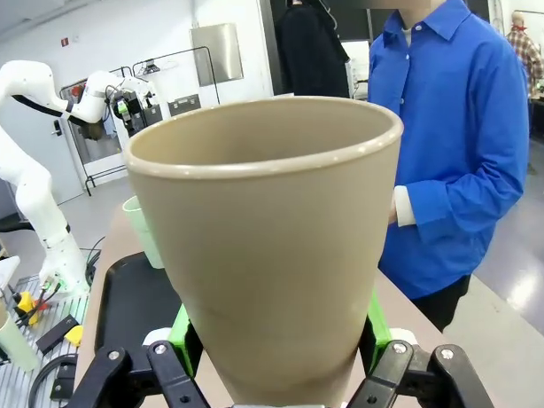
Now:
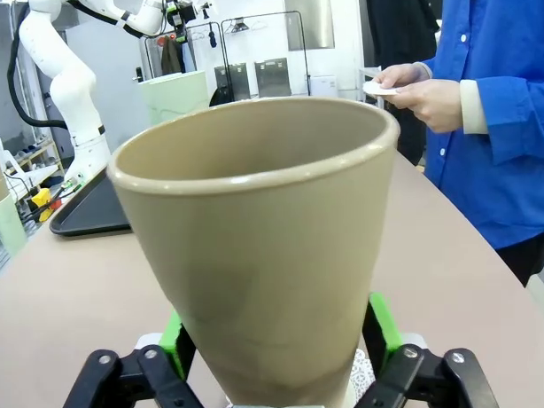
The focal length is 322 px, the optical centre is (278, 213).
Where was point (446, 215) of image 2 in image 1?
[396, 299]
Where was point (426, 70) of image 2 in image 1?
hidden
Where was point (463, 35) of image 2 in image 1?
hidden
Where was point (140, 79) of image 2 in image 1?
[58, 133]
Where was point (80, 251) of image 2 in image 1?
hidden
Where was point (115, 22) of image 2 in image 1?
[60, 114]
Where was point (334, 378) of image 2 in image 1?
on the gripper
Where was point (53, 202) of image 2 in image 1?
[39, 306]
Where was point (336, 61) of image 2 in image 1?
[246, 91]
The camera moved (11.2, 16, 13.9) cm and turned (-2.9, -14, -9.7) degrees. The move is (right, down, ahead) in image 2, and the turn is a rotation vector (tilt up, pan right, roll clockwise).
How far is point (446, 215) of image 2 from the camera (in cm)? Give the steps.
Same point in image 1: (396, 299)
Lens distortion: too large to triangulate
Estimated depth: about 31.5 cm
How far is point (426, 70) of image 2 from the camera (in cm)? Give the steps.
Same point in image 1: hidden, so can't triangulate
Estimated depth: about 52.4 cm
